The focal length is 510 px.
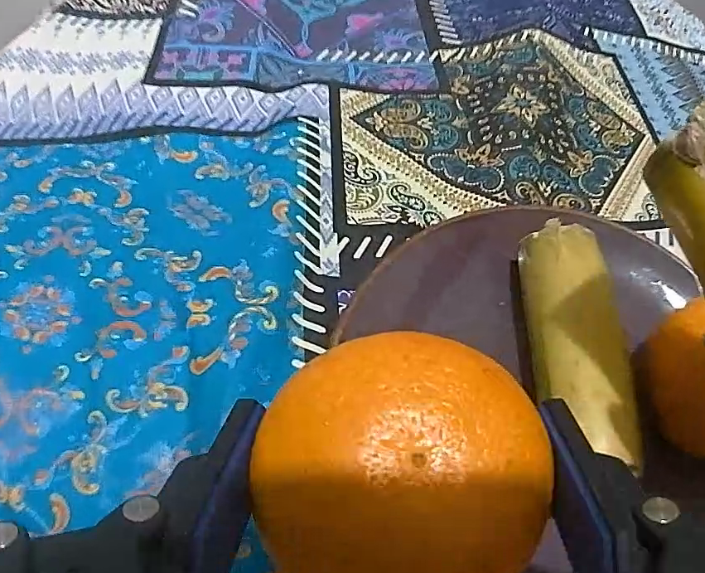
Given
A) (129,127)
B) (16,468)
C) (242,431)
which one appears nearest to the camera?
(242,431)

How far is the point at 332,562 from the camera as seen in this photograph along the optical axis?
78mm

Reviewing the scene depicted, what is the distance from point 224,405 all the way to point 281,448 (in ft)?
0.30

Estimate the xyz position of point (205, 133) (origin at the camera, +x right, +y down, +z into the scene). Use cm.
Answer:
(-8.4, -8.6, 27.2)

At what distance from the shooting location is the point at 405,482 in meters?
0.08

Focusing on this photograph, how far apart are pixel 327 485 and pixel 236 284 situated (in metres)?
0.13

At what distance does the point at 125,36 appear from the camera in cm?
30.0

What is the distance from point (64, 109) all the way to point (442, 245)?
249 millimetres

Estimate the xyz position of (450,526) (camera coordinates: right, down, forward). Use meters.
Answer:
(0.015, 0.040, 0.077)

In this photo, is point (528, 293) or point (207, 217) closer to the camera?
point (528, 293)

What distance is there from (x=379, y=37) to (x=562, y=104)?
0.15 m

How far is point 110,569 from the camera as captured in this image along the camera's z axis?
0.201 ft

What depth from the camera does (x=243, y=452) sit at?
9.6 cm

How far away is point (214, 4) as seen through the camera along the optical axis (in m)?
0.32

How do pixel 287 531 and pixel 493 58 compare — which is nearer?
pixel 287 531

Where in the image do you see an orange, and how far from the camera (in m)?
(399,480), 0.079 m

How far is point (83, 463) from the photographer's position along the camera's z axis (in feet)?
0.52

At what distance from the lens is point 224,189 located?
0.25m
